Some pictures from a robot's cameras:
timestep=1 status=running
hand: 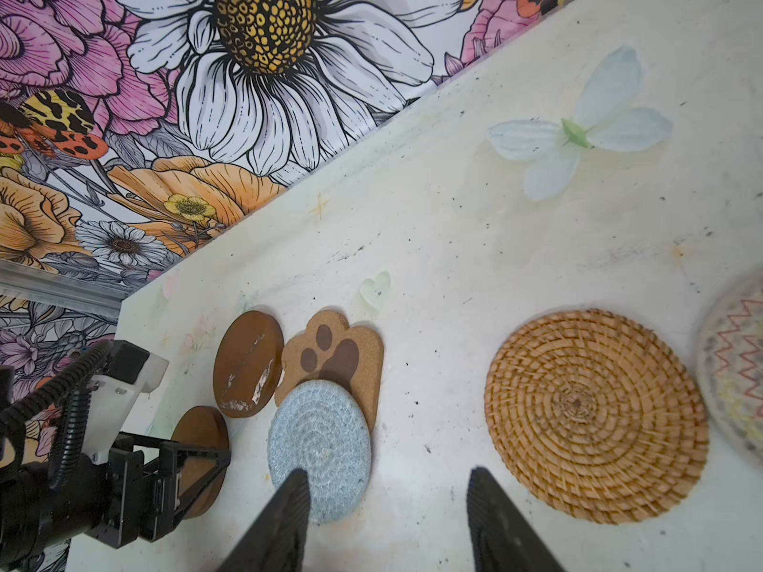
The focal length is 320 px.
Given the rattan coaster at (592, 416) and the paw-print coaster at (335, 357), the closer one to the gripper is the rattan coaster.
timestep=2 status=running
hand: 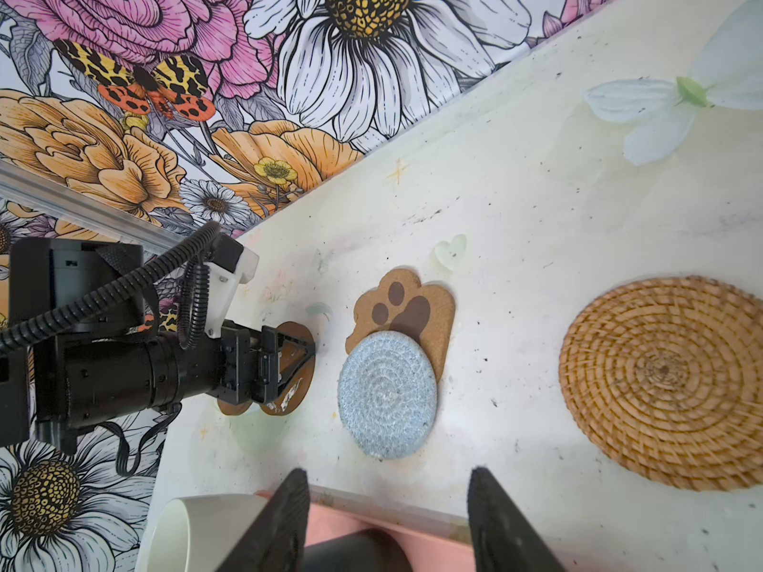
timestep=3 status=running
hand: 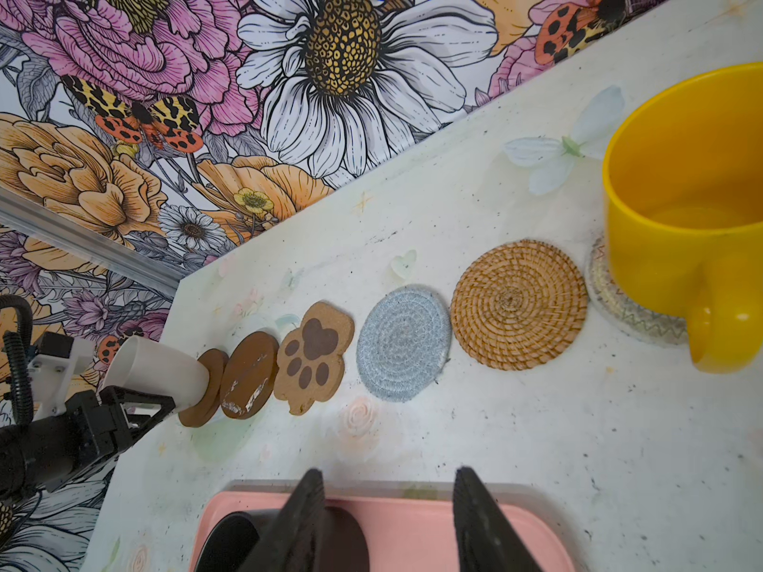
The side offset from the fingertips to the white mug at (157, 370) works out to 0.29 metres left.
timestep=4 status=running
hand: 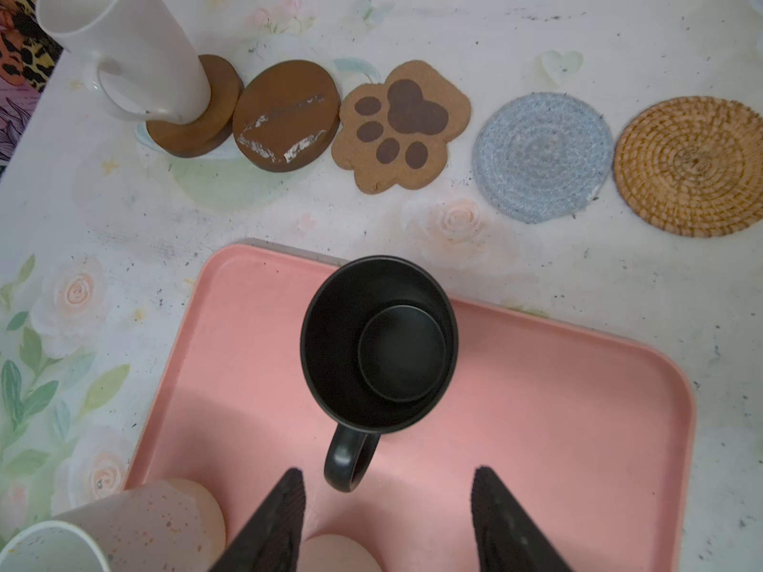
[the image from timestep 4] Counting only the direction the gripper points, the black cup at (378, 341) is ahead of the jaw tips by 0.15 metres.
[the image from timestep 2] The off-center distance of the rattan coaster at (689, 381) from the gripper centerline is 0.17 metres right.
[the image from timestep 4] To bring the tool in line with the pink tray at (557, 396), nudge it right.
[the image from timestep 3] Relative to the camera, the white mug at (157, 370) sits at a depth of 0.41 metres.
